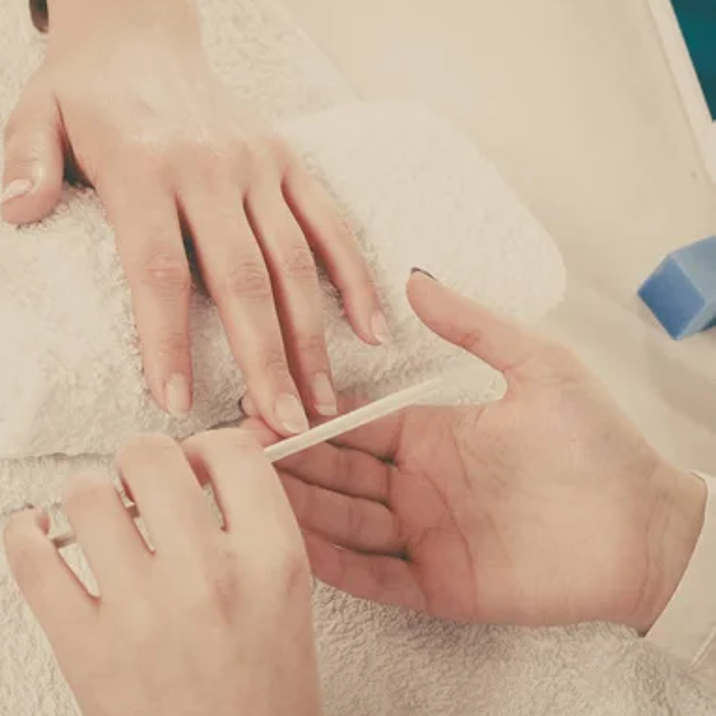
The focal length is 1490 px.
Operator: Can you tell how far the nail file at <316, 434> is from the camera? Report lengths in cm.
Robot: 55.9
Operator: So how far is the nail file at <316, 434> from the point at <320, 8>? Report lengths in cm.
Robot: 33.7
Operator: which one is more distant the point at <715, 384> or the point at <496, 445>
Robot: point at <715, 384>
Operator: Give me the depth of the point at <320, 8>. Report lengths in cm.
Robot: 81.0
